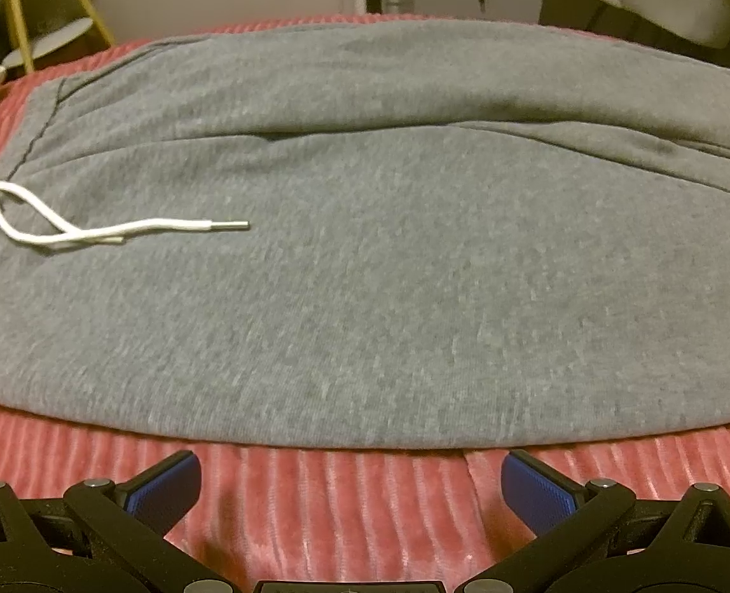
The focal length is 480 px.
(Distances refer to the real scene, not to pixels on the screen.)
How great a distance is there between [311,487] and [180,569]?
117 millimetres

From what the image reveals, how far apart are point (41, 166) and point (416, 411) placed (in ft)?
1.056

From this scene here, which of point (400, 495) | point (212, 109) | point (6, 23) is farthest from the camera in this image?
point (6, 23)

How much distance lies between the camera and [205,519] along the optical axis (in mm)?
164

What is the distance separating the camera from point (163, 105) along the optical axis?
304mm

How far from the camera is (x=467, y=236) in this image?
24.9cm

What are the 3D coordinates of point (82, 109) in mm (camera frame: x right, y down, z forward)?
(-248, -175, 349)

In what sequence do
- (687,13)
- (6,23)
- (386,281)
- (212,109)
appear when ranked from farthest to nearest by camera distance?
(6,23)
(687,13)
(212,109)
(386,281)

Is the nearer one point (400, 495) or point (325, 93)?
point (400, 495)

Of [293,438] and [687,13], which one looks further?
[687,13]

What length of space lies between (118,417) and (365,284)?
13.0cm

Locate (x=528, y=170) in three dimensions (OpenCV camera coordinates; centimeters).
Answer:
(10.2, -8.0, 28.0)

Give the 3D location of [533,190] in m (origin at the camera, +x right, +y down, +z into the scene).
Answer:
(0.101, -0.065, 0.271)

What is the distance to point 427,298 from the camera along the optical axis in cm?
22.4

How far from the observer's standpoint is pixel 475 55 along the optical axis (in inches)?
14.05

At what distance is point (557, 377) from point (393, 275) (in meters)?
0.091

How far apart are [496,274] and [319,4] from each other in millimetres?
1845

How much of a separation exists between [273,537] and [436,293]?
13.1 cm

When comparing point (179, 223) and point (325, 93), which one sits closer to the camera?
point (179, 223)

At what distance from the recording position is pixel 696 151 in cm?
31.0

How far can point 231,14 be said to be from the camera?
1644 mm

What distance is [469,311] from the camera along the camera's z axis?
22.0 cm

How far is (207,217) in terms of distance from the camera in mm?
255
